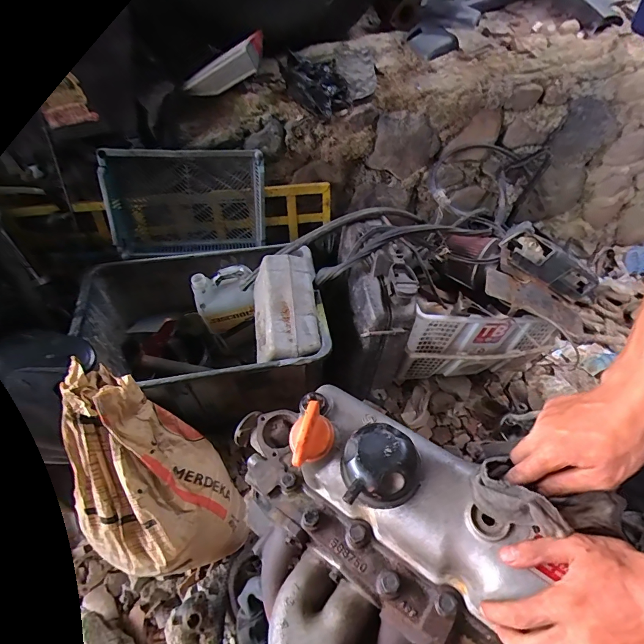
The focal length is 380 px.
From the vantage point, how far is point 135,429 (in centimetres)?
67.4

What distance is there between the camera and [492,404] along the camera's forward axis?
1.16 metres

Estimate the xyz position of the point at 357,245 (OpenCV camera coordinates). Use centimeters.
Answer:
(8.7, -18.5, 92.4)

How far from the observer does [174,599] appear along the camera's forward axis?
2.843 ft

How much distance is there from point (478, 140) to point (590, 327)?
730 mm

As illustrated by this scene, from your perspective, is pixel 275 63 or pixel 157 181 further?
pixel 275 63

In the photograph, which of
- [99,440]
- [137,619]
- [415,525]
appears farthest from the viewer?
[137,619]

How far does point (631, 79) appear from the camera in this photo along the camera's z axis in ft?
3.50

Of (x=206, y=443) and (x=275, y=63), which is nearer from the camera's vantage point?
(x=206, y=443)

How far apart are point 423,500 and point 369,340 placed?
51.4 cm

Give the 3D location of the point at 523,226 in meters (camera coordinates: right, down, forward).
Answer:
(0.497, -0.234, 0.935)

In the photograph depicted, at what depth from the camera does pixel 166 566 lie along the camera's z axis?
72.1 centimetres

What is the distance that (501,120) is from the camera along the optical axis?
3.548ft

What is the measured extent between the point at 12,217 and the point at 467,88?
3.918 ft

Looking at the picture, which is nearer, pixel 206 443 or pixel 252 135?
pixel 206 443

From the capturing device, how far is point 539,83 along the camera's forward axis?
1.03 metres

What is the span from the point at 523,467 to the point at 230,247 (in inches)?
36.64

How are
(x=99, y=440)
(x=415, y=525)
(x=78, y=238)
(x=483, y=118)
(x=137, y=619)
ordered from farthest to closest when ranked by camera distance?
(x=483, y=118)
(x=78, y=238)
(x=137, y=619)
(x=99, y=440)
(x=415, y=525)

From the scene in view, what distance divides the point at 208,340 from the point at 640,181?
149.7 cm

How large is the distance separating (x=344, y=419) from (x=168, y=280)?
0.78 m

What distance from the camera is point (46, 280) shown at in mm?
968

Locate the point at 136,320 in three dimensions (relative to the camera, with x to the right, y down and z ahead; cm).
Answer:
(-53.8, -0.4, 110.3)

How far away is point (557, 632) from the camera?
0.979 ft
